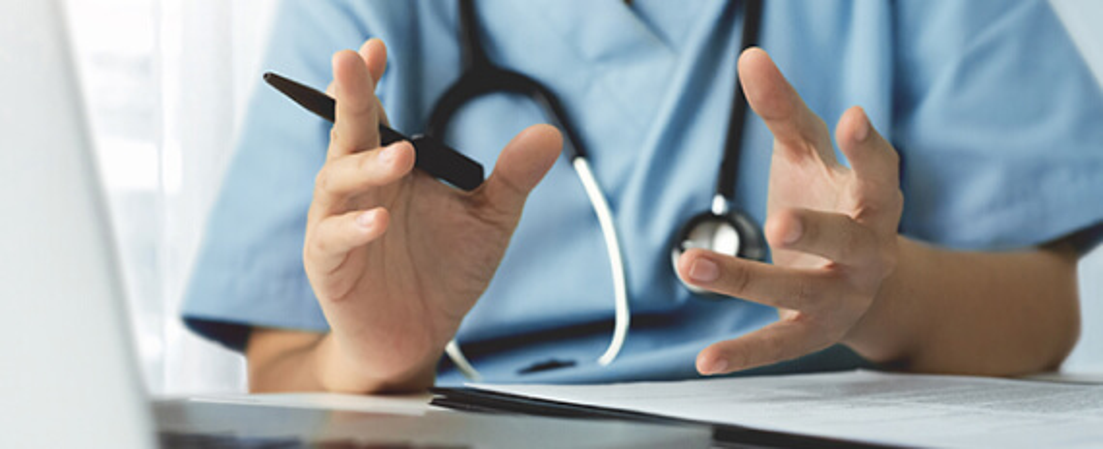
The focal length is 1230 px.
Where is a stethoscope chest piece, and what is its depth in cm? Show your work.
Location: (718, 239)
Edge pixels: (670, 248), (759, 231)
Size in pixels = √((759 − 670)² + (248 − 231)²) = 91 px
Actual size ≈ 5.1 cm
Depth = focal length × actual size ÷ size in pixels = 1230 × 5.1 ÷ 91 = 68.9 cm
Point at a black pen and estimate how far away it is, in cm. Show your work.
Location: (387, 136)
Edge pixels: (266, 76), (480, 180)
Size in pixels = √((480 − 266)² + (180 − 76)²) = 238 px
Actual size ≈ 11.4 cm
Depth = focal length × actual size ÷ size in pixels = 1230 × 11.4 ÷ 238 = 58.9 cm
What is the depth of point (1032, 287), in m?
0.738
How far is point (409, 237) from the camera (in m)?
0.617
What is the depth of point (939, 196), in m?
0.760
